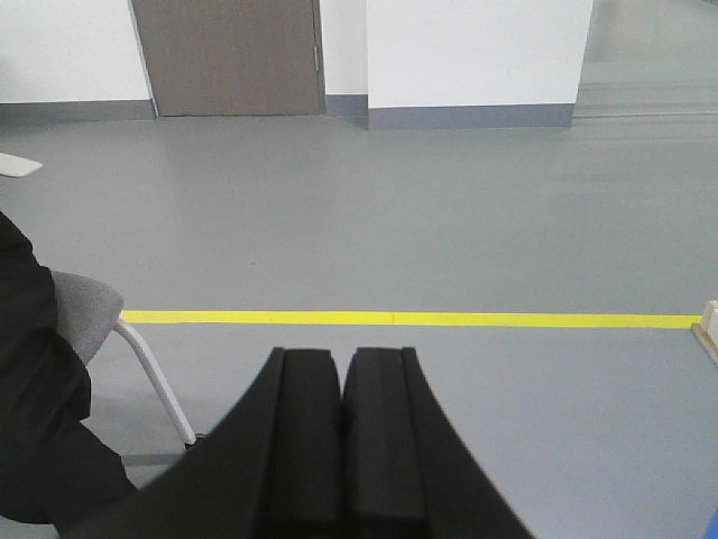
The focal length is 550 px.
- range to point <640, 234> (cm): 180
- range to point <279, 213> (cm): 203
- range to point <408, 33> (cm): 246
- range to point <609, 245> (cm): 175
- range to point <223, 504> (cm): 8
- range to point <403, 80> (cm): 256
